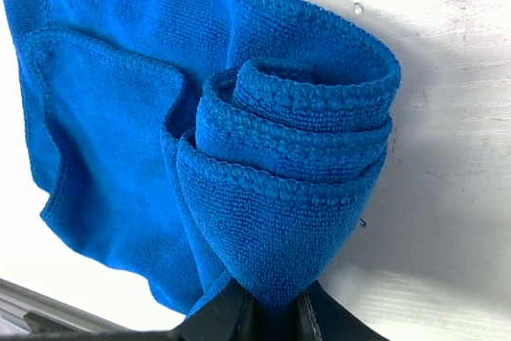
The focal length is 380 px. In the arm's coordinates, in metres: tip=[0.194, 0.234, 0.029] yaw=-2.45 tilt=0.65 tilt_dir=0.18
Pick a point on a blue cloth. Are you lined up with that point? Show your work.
Blue cloth: pixel (210, 125)
Going straight down, the gripper lands at: (304, 242)
Offset right in the image ≈ -0.002 m
Offset up in the image ≈ 0.065 m
Image right, in the arm's axes = (cos(yaw), sin(yaw)) = (cos(-2.45), sin(-2.45)) = (-0.770, -0.638)
Image up, in the arm's axes = (-sin(yaw), cos(yaw)) = (0.638, -0.770)
Move = offset right × image right + offset up × image up = -0.002 × (-0.770, -0.638) + 0.065 × (0.638, -0.770) = (0.043, -0.049) m
Target = tip + move = (0.194, 0.234) + (0.043, -0.049) = (0.237, 0.185) m
Distance to move = √(0.043² + (-0.049)²) = 0.065 m
Lined up (within 0.02 m)? 0.065 ≥ 0.02, so no
